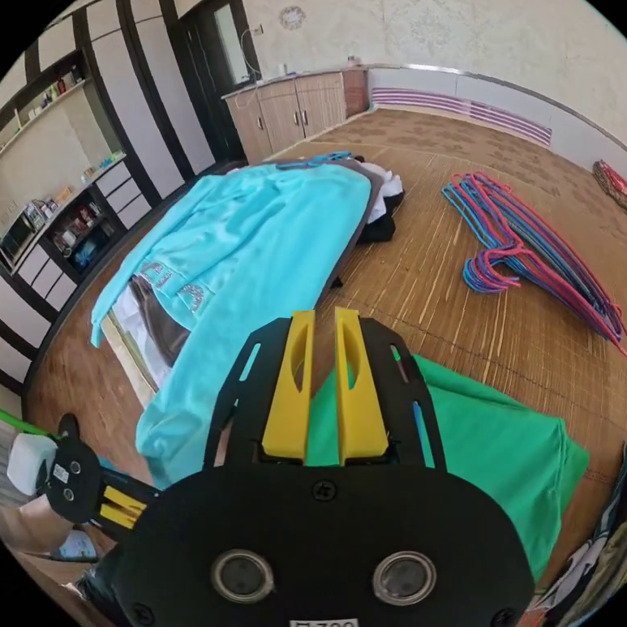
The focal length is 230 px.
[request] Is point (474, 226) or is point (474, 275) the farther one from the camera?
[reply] point (474, 226)
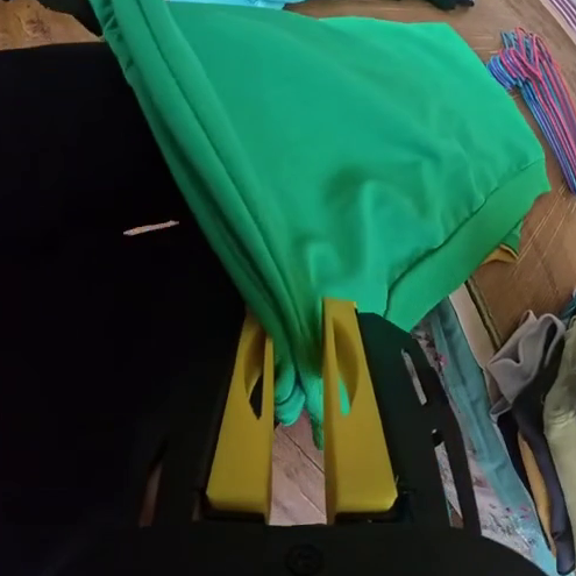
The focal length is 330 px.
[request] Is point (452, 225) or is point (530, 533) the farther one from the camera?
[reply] point (530, 533)
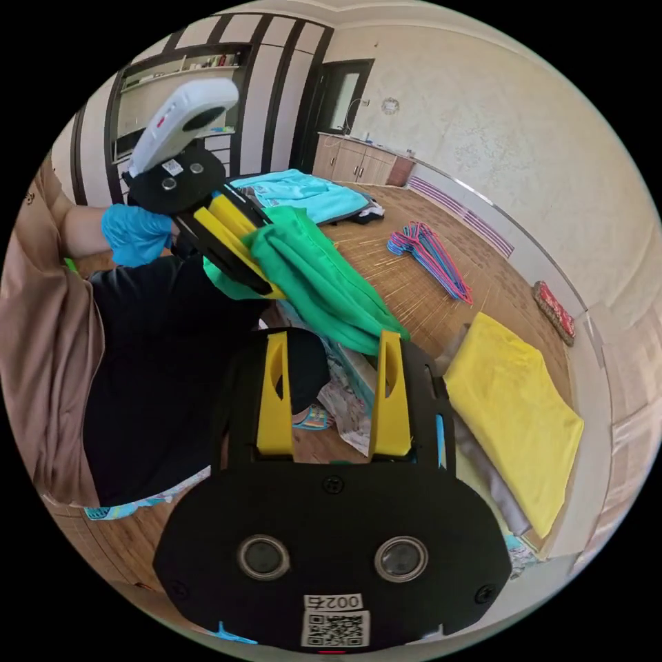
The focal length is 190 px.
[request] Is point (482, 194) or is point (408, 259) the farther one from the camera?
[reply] point (482, 194)
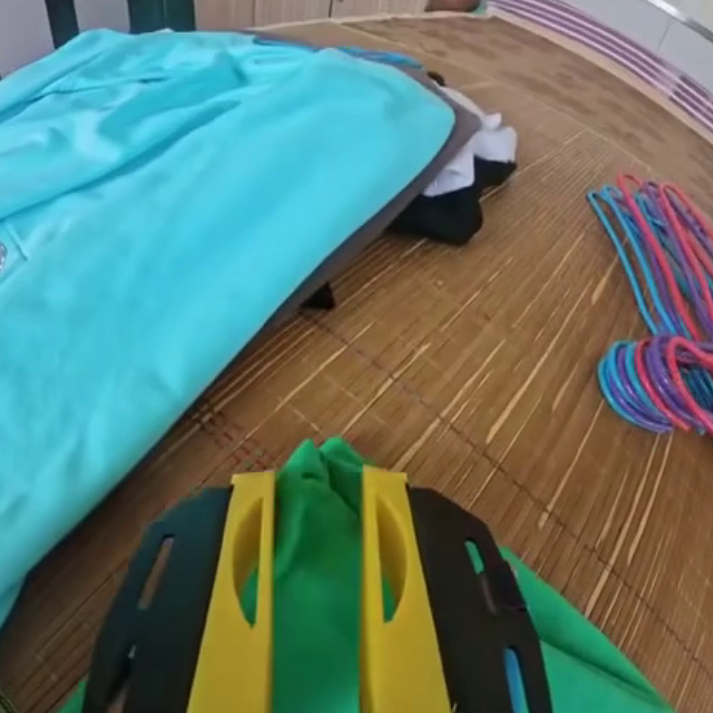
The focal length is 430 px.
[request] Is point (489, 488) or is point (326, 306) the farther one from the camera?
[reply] point (326, 306)
